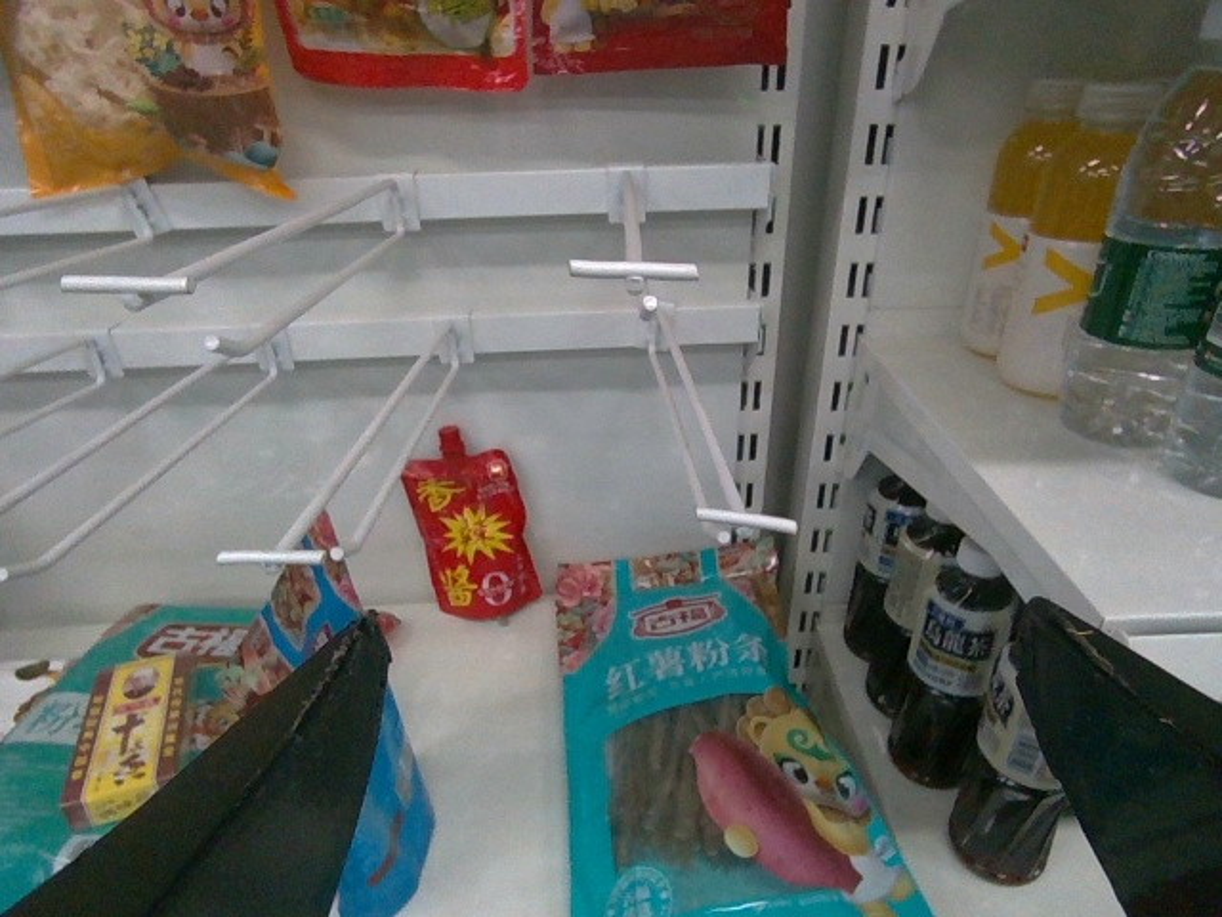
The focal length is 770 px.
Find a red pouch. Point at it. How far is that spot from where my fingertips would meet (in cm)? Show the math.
Where the fingertips would meet: at (693, 652), depth ≈ 10.0 cm
Red pouch: at (464, 497), depth ≈ 64.7 cm
Forward = object depth − fingertip depth = 64.7 − 10.0 = 54.7 cm
Right of the fingertips ≈ -14.5 cm
Down from the fingertips ≈ -0.6 cm
Straight-line distance = √(forward² + right² + down²) = √(54.7² + (-14.5)² + (-0.6)²) = 56.6 cm
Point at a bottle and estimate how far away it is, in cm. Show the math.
Position in the image: (1051, 104)
Edges: (965, 342), (1057, 79)
Apparent size = √((1057 − 965)² + (342 − 79)²) = 279 px
Physical size ≈ 17.9 cm
Distance from the camera = focal length × physical size ÷ apparent size = 770 × 17.9 ÷ 279 = 49.4 cm
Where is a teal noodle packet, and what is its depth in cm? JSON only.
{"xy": [715, 801], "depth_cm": 46.4}
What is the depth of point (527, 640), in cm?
66.3
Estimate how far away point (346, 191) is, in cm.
49.6
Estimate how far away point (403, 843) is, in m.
0.45
